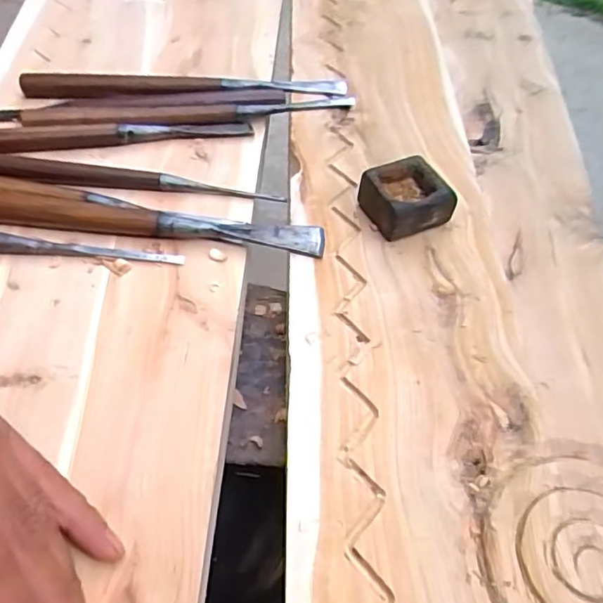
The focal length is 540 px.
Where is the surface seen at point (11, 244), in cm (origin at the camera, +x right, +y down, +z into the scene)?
(-18.1, -3.5, 33.6)

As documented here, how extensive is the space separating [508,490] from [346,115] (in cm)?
30.8

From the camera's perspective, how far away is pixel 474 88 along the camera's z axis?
18.73 inches

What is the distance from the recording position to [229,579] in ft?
1.124

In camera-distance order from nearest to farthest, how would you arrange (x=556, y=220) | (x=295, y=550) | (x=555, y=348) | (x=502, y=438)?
(x=295, y=550), (x=502, y=438), (x=555, y=348), (x=556, y=220)

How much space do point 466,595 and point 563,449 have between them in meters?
0.092

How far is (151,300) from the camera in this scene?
327 millimetres

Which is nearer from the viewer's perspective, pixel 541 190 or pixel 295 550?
pixel 295 550

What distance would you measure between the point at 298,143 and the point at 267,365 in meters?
0.171

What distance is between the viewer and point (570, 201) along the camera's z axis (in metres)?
0.392

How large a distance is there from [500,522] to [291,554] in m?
0.099

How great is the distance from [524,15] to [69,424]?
575mm

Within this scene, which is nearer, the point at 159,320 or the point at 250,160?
the point at 159,320

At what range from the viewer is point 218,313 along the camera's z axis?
1.064ft

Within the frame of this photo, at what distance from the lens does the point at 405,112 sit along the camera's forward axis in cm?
45.3

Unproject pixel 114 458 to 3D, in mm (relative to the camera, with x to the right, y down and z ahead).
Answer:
(-93, 78, 268)

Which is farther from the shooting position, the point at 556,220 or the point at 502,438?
the point at 556,220

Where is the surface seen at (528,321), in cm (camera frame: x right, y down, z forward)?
(13.6, 1.2, 32.4)

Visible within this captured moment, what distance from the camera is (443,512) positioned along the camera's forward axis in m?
0.255

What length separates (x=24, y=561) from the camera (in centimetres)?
19.3

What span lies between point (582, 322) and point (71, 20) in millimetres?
522

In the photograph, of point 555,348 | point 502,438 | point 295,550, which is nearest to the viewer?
point 295,550

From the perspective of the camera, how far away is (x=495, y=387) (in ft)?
0.972
